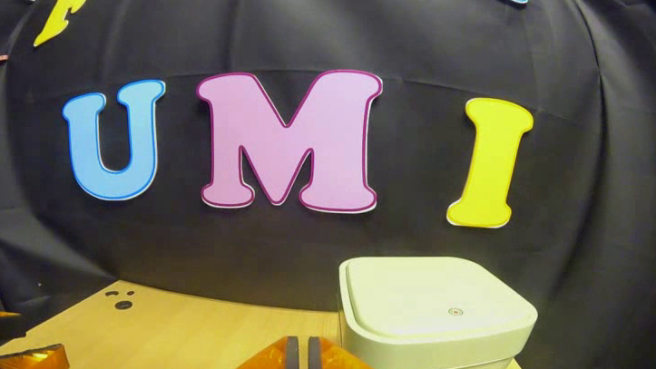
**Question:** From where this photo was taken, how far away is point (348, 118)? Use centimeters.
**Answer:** 52.0 centimeters

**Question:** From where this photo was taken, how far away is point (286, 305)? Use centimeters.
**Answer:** 66.8 centimeters

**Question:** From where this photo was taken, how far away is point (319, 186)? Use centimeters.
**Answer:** 55.6 centimeters

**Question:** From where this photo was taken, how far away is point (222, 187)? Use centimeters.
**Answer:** 56.3 centimeters

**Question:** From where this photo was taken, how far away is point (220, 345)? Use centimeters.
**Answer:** 50.4 centimeters

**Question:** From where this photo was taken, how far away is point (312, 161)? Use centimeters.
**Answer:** 54.4 centimeters

